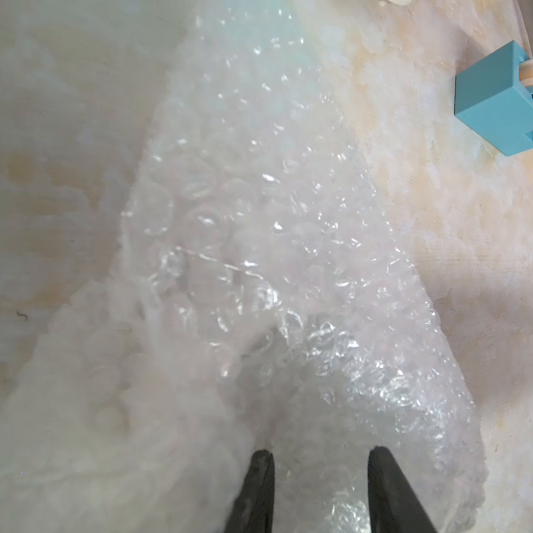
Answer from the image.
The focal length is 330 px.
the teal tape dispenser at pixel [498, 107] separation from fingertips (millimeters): 347
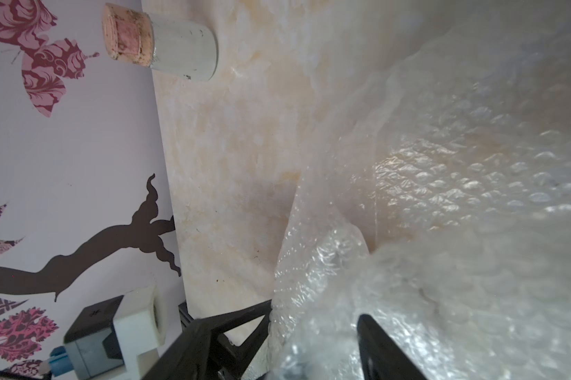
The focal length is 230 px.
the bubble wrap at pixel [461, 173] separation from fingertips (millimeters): 144
